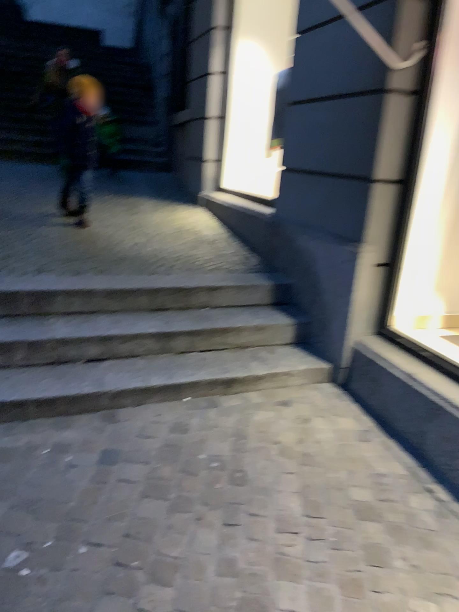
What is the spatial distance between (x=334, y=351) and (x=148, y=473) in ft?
4.14

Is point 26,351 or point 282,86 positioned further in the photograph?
point 282,86

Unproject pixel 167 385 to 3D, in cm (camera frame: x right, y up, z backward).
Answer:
(-30, -43, -253)

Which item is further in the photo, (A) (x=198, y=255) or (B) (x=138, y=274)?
(A) (x=198, y=255)

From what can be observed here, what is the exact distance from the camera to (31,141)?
13.3 feet

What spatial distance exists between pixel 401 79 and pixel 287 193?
2.64 ft

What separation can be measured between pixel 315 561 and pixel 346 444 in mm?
714

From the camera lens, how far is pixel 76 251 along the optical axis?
3596 mm

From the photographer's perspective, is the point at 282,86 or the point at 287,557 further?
the point at 282,86

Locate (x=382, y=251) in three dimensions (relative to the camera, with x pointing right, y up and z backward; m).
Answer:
(0.81, 0.25, -2.67)

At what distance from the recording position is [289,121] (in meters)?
2.84

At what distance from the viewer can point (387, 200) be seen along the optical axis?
2.62 metres

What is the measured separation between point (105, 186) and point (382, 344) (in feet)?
8.27

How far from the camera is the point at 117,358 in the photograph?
263cm

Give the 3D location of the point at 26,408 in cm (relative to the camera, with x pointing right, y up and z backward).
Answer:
(-90, -49, -227)

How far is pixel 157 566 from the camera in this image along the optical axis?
5.02 feet

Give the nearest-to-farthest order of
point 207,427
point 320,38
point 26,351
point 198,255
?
point 207,427
point 26,351
point 320,38
point 198,255

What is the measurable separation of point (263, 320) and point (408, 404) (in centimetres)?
94

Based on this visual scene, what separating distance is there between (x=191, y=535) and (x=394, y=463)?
0.93 m

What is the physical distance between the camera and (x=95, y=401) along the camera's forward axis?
2.36 metres

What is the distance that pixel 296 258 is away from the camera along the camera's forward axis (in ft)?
9.05

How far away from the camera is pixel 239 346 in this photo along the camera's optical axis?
287cm

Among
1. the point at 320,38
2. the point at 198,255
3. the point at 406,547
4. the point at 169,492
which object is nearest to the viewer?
the point at 406,547
